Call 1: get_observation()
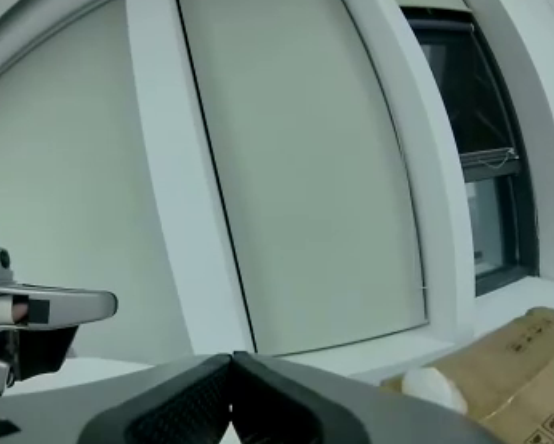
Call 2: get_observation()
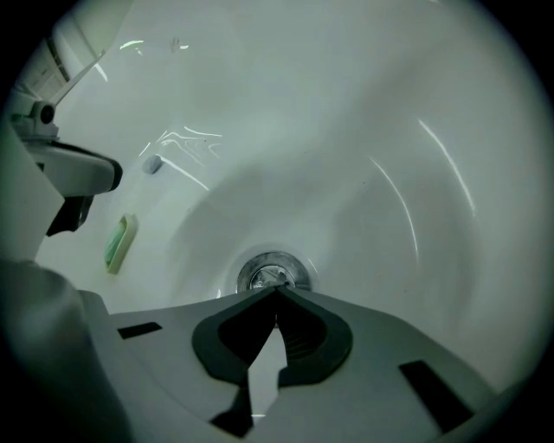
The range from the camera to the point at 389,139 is 22.0 cm.
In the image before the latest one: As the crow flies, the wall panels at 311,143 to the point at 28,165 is 154.6 cm.
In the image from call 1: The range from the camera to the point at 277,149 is 98.0 cm.
